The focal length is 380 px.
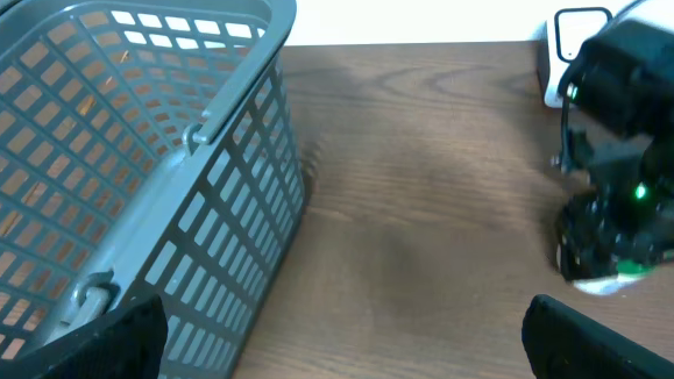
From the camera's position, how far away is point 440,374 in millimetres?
384

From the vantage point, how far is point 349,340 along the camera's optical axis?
0.416 meters

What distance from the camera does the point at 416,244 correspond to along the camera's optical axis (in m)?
0.459

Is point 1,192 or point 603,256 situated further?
point 1,192

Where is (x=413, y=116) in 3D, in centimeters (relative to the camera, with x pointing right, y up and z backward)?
(11.5, 10.9, -56.2)

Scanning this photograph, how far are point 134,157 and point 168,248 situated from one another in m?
0.341

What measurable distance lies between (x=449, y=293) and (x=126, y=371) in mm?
388

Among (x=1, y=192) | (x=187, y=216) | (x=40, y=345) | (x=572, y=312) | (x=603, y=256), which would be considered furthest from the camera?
(x=40, y=345)

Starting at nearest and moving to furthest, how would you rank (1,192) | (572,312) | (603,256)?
(572,312) < (603,256) < (1,192)

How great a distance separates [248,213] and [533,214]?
1.118 ft

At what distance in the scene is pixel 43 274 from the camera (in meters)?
0.437

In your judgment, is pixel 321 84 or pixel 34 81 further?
pixel 321 84

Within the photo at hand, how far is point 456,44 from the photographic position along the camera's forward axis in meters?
0.628

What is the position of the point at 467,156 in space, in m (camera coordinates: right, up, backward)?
(0.178, 0.045, -0.512)

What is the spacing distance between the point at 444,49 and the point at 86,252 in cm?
60.8

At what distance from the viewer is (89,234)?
1.567 ft

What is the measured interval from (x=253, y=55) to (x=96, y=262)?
38.8 cm

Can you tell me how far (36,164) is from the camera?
40.9 cm

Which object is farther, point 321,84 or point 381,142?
point 321,84

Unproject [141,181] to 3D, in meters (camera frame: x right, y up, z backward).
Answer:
(-0.277, 0.011, -0.536)

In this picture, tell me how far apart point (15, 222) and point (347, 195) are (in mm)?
372

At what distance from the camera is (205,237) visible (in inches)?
10.58

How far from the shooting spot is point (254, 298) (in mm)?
399
